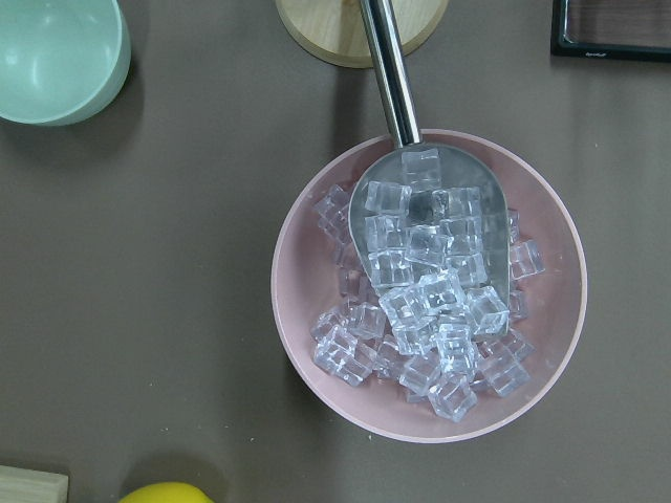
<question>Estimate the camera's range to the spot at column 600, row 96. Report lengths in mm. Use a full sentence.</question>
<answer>Seen from the camera, the spot at column 600, row 96 lies at a depth of 402 mm.</answer>
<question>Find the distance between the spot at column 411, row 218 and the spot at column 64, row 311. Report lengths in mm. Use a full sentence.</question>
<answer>The distance separating the spot at column 411, row 218 and the spot at column 64, row 311 is roughly 309 mm.</answer>
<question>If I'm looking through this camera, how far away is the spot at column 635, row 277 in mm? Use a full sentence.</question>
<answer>In camera coordinates, the spot at column 635, row 277 has a depth of 394 mm.</answer>
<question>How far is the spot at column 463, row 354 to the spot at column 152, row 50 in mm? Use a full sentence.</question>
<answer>The Euclidean distance from the spot at column 463, row 354 to the spot at column 152, row 50 measures 361 mm.</answer>
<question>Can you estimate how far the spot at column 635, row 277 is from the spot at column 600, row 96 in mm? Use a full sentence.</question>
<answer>The direct distance between the spot at column 600, row 96 and the spot at column 635, row 277 works out to 152 mm.</answer>
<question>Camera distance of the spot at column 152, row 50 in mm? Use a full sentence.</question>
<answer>The range from the camera to the spot at column 152, row 50 is 424 mm.</answer>
